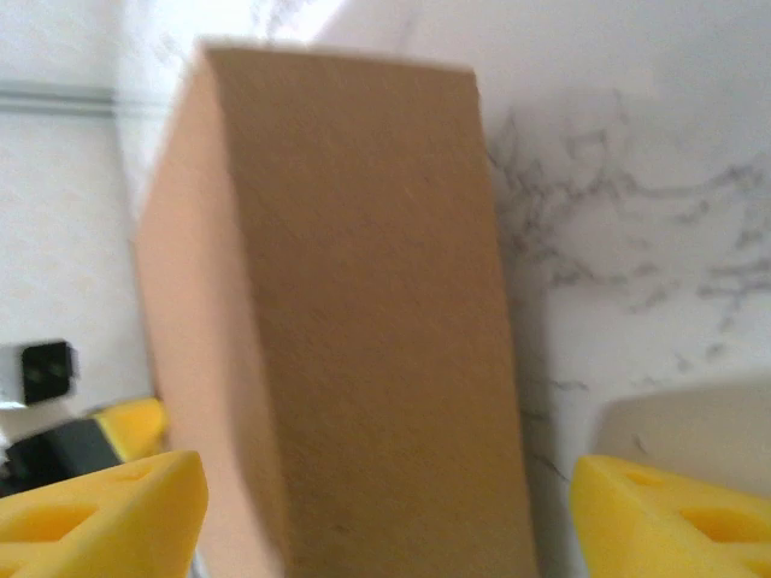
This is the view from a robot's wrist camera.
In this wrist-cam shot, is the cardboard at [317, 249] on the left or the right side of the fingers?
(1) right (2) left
(2) left
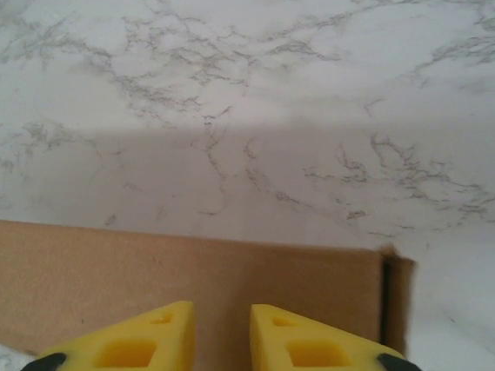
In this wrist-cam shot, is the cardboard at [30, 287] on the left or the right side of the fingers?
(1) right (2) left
(2) left
